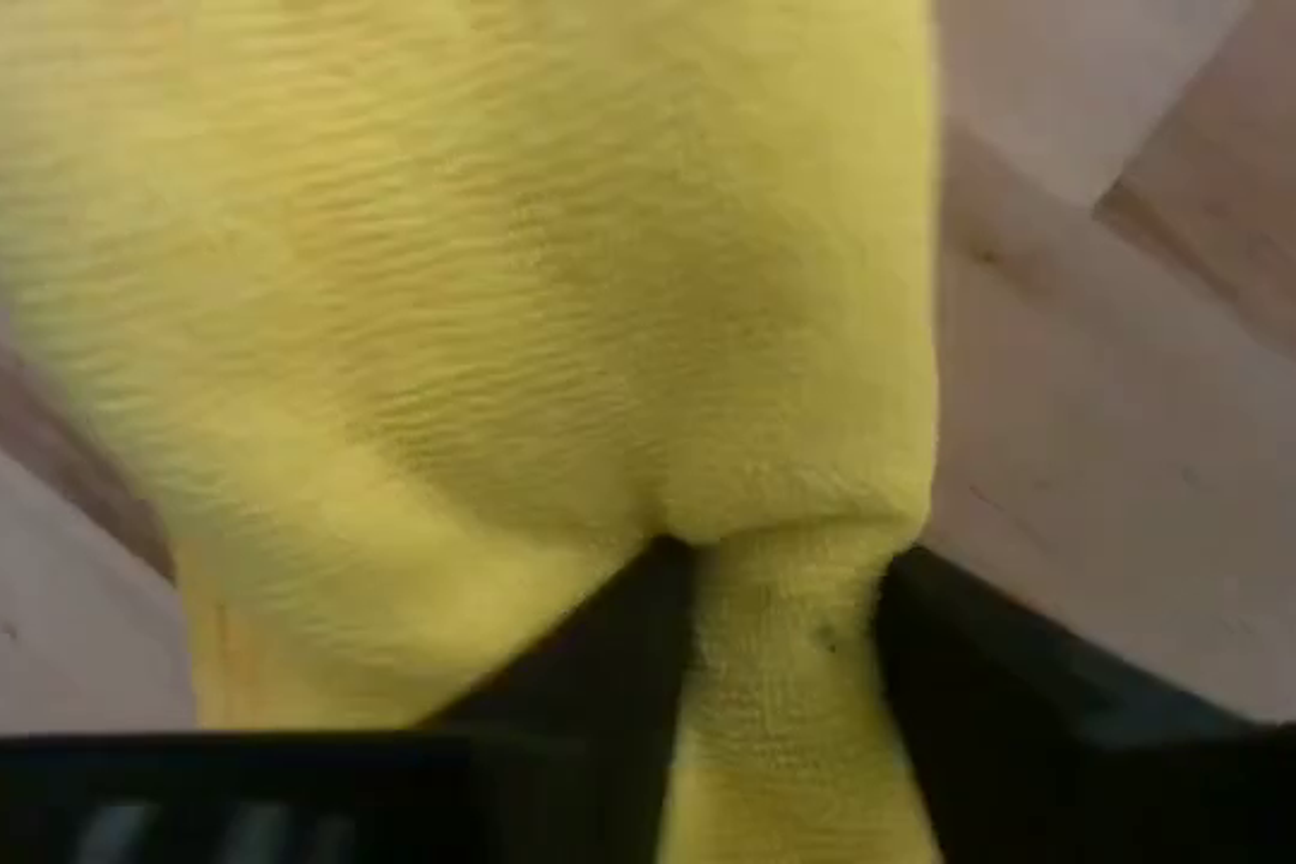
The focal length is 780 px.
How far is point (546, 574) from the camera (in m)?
0.106
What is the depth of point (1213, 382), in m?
0.093
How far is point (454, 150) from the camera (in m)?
0.092
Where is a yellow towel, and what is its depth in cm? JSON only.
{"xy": [536, 315], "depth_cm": 9.6}
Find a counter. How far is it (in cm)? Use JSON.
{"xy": [1182, 409], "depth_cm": 9.4}
